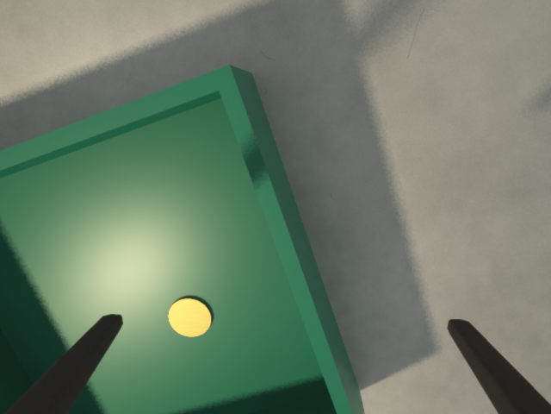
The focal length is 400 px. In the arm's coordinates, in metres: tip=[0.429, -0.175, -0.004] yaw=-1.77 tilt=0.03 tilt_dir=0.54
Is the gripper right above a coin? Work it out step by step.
Coin: at (189, 316)
Where the gripper would land: (286, 273)
Gap right in the picture ≈ -0.054 m
Gap up in the picture ≈ -0.058 m
Picture right, in the arm's axes = (cos(yaw), sin(yaw)) = (cos(-1.77), sin(-1.77)) = (-0.198, -0.980)
Picture up, in the arm's axes = (-sin(yaw), cos(yaw)) = (0.980, -0.198)
Move = gap right × picture right + gap up × picture up = -0.054 × (-0.198, -0.980) + (-0.058) × (0.980, -0.198) = (-0.046, 0.064) m
New position = tip + move = (0.429, -0.175) + (-0.046, 0.064) = (0.383, -0.111) m
Length of the move = √((-0.046)² + 0.064²) = 0.079 m
Lined up (within 0.02 m)? 0.079 ≥ 0.02, so no
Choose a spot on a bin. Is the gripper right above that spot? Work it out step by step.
Bin: at (162, 249)
Where the gripper would land: (286, 273)
Gap right in the picture ≈ -0.067 m
Gap up in the picture ≈ -0.019 m (as if seen from straight overhead; perspective puts the point's pixel above the landing spot)
Picture right, in the arm's axes = (cos(yaw), sin(yaw)) = (cos(-1.77), sin(-1.77)) = (-0.198, -0.980)
Picture up, in the arm's axes = (-sin(yaw), cos(yaw)) = (0.980, -0.198)
Move = gap right × picture right + gap up × picture up = -0.067 × (-0.198, -0.980) + (-0.019) × (0.980, -0.198) = (-0.005, 0.069) m
New position = tip + move = (0.429, -0.175) + (-0.005, 0.069) = (0.424, -0.106) m
Length of the move = √((-0.005)² + 0.069²) = 0.069 m
Lined up (within 0.02 m)? 0.069 ≥ 0.02, so no
